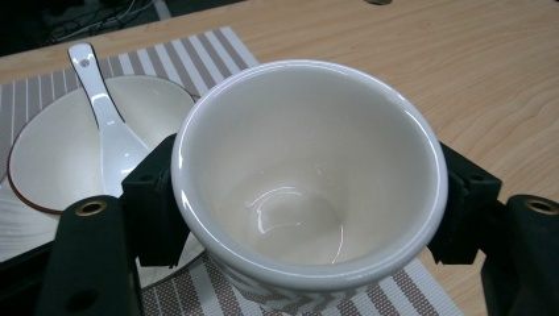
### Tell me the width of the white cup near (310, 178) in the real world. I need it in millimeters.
73

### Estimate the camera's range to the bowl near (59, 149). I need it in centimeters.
19.7

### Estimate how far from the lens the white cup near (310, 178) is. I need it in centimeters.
12.2

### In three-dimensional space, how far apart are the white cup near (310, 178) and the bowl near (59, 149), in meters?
0.183

